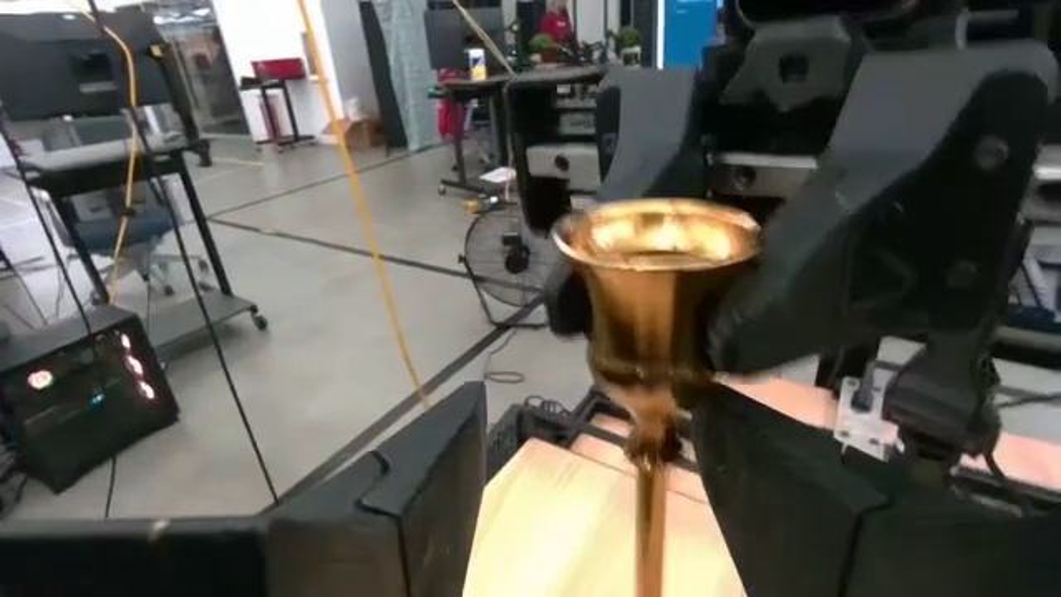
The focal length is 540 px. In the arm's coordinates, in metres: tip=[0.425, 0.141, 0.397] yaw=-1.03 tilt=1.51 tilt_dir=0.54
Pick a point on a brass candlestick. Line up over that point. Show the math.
Brass candlestick: pixel (657, 287)
Going straight down, the gripper lands at: (584, 397)
Error right in the picture ≈ 0.010 m
Error up in the picture ≈ -0.016 m (as if seen from straight overhead; perspective puts the point's pixel above the landing spot)
Picture right, in the arm's axes = (cos(yaw), sin(yaw)) = (cos(-1.03), sin(-1.03)) = (0.515, -0.857)
Picture up, in the arm's axes = (-sin(yaw), cos(yaw)) = (0.857, 0.515)
Move = error right × picture right + error up × picture up = 0.010 × (0.515, -0.857) + (-0.016) × (0.857, 0.515) = (-0.009, -0.017) m
Target = tip + move = (0.425, 0.141) + (-0.009, -0.017) = (0.416, 0.124) m
Length of the move = √((-0.009)² + (-0.017)²) = 0.019 m
Lined up before moving (within 0.02 m)? 0.019 < 0.02, so yes
